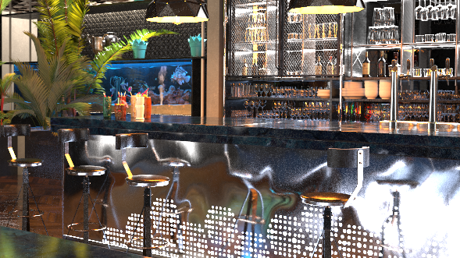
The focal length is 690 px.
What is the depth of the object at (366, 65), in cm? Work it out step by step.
Edges: (365, 50), (365, 77)
True size: about 30.3 cm
Size in pixels = 77 - 50 = 27 px
Distance = focal length * true size / size in pixels = 690 * 30.3 / 27 = 774.3 cm
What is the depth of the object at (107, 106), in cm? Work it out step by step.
Edges: (106, 94), (106, 119)
True size: about 24.0 cm
Size in pixels = 119 - 94 = 25 px
Distance = focal length * true size / size in pixels = 690 * 24.0 / 25 = 662.4 cm
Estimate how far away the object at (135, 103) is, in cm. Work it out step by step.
Edges: (131, 87), (131, 120)
True size: about 31.4 cm
Size in pixels = 120 - 87 = 33 px
Distance = focal length * true size / size in pixels = 690 * 31.4 / 33 = 656.5 cm
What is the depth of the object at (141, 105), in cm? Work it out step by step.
Edges: (142, 93), (140, 121)
True size: about 25.0 cm
Size in pixels = sqrt((142 - 140)^2 + (121 - 93)^2) = 28 px
Distance = focal length * true size / size in pixels = 690 * 25.0 / 28 = 616.1 cm
